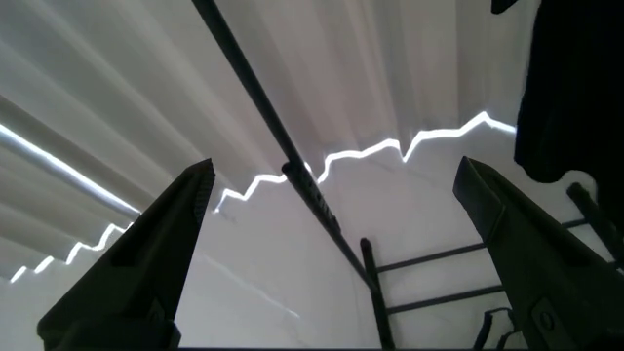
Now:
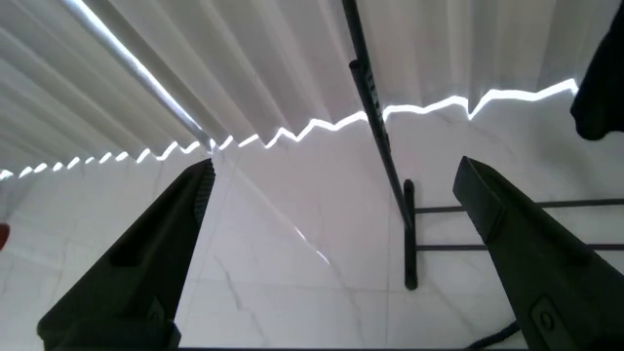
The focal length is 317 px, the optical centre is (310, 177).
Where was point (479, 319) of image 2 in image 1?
out of view
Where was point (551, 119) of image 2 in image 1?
[477, 153]
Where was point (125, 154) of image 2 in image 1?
[49, 259]
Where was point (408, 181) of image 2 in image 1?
[364, 240]
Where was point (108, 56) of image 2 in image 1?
[14, 161]
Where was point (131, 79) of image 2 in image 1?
[46, 180]
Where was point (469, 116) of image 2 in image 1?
[403, 159]
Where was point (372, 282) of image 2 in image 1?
out of view
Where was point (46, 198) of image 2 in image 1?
out of view
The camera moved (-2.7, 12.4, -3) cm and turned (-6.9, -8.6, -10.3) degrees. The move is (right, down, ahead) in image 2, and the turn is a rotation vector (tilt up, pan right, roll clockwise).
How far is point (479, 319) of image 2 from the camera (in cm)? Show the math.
In image 1: out of view, so can't triangulate
Depth by eye ~ 90.4 cm
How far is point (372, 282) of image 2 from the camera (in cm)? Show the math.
In image 1: out of view, so can't triangulate
Depth by eye ~ 106.1 cm
